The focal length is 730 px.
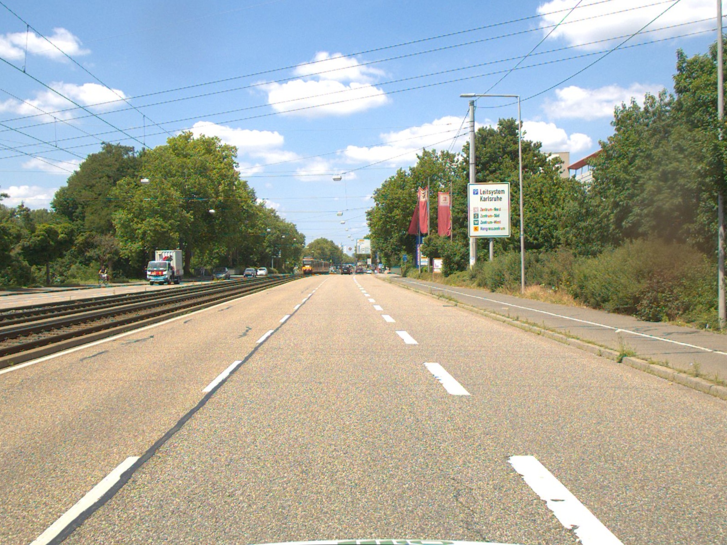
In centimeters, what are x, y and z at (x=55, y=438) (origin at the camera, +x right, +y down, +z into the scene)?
(-266, 136, 633)

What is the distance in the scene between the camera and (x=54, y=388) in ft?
28.8

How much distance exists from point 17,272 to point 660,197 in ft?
158

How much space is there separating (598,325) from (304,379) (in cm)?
924

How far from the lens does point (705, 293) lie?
17.4 meters

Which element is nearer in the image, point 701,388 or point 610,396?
point 610,396

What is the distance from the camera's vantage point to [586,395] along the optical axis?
873cm

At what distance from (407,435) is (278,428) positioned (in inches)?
46.6

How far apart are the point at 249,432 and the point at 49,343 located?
9.89m

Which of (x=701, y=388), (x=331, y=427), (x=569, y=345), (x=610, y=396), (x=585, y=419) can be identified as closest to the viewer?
(x=331, y=427)

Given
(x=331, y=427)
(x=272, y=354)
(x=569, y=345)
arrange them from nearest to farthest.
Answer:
1. (x=331, y=427)
2. (x=272, y=354)
3. (x=569, y=345)

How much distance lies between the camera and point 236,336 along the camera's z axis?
50.2 feet

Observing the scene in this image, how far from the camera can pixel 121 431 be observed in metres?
6.53

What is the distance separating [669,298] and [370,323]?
743cm

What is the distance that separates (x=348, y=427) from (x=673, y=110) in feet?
103

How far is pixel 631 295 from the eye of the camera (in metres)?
20.2

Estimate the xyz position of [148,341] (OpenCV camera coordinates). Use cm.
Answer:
(-419, 129, 1427)

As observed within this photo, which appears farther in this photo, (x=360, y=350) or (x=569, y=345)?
(x=569, y=345)

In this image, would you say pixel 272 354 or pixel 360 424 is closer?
pixel 360 424

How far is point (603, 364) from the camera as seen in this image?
11568 millimetres

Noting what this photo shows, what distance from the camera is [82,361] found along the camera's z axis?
11.3m

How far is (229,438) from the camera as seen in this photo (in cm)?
643

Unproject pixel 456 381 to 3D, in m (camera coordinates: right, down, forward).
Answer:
(1.20, 1.35, 9.49)
